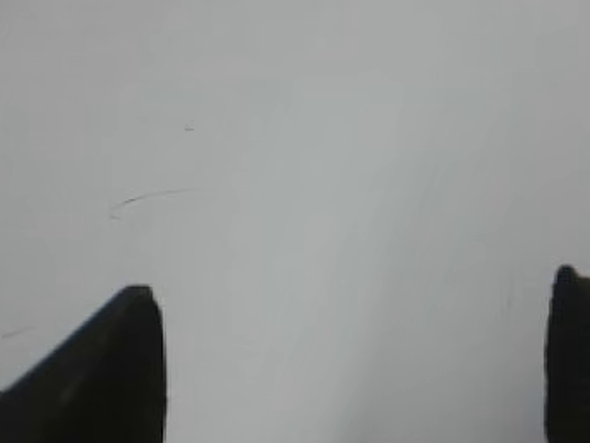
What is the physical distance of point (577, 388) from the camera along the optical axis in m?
0.109

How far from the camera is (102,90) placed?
1.399ft

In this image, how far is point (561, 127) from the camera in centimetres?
40.1

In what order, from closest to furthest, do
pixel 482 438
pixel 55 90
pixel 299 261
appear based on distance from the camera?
pixel 482 438 < pixel 299 261 < pixel 55 90

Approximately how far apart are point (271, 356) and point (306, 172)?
9.1 cm

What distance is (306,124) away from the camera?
0.410 metres

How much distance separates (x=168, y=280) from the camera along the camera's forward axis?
37.1 cm

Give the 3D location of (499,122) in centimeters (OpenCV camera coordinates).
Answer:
(10.0, -4.8, 40.4)

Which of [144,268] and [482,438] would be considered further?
[144,268]

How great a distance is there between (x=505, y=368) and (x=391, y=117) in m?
0.135

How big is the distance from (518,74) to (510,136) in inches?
1.59

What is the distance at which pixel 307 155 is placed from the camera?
15.77 inches

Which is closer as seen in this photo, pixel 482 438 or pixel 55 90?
pixel 482 438

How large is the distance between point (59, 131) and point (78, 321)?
4.00 inches

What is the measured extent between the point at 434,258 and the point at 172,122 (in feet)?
0.474

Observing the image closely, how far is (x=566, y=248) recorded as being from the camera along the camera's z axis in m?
0.367

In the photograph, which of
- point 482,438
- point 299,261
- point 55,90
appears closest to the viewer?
point 482,438

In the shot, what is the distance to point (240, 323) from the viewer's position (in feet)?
1.177

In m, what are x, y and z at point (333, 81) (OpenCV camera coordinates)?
(0.019, -0.071, 0.423)

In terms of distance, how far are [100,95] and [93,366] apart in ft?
1.131

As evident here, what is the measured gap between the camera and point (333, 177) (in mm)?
393

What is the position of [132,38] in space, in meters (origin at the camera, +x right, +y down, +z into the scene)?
(-0.085, -0.096, 0.443)

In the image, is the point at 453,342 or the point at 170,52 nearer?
the point at 453,342
